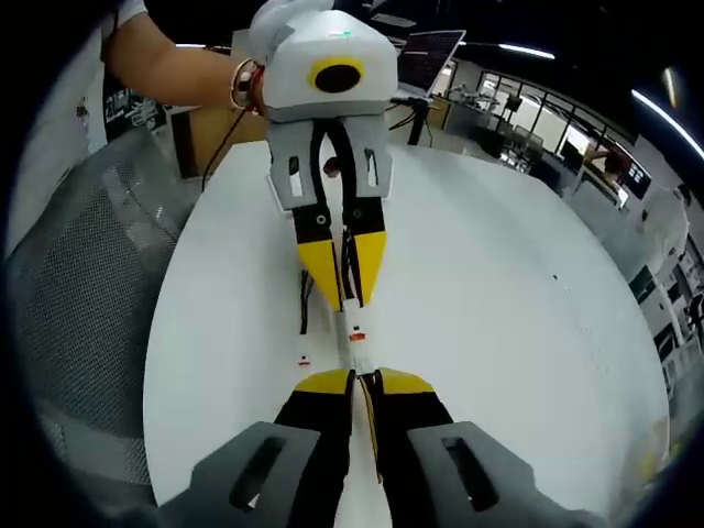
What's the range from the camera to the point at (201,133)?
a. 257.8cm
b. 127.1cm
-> b.
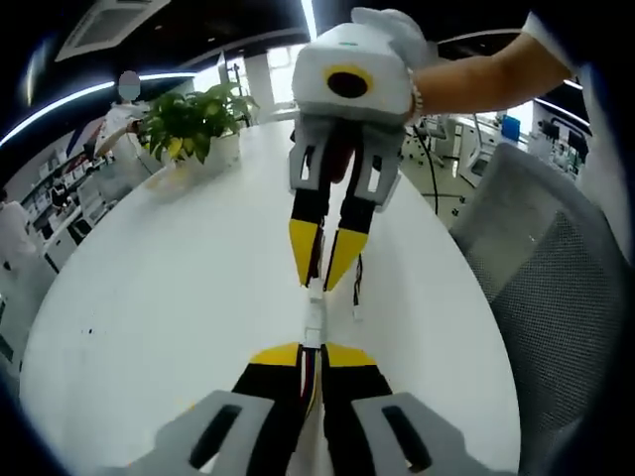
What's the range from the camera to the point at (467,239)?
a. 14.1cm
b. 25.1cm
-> b.
